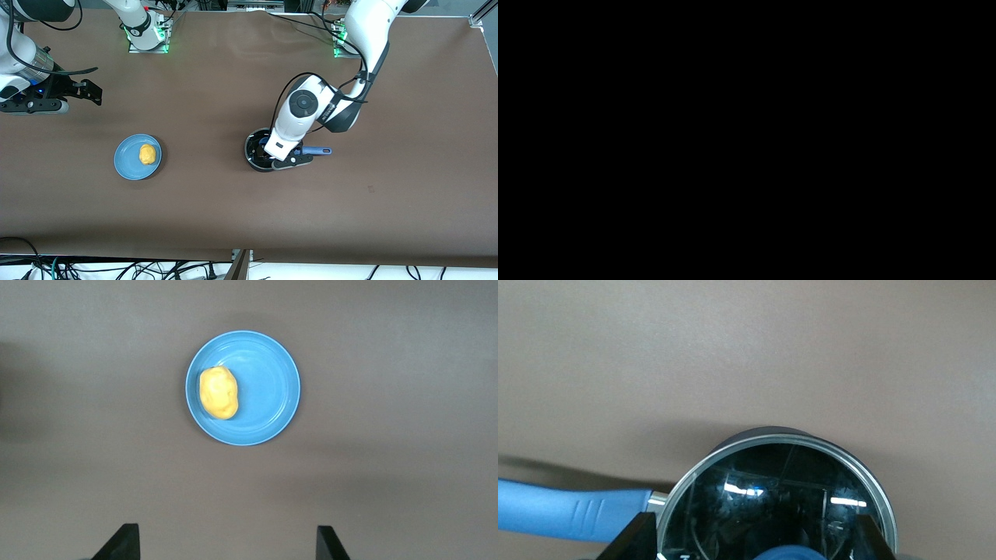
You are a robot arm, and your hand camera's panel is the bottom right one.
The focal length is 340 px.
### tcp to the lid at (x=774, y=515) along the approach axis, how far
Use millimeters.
47 mm.

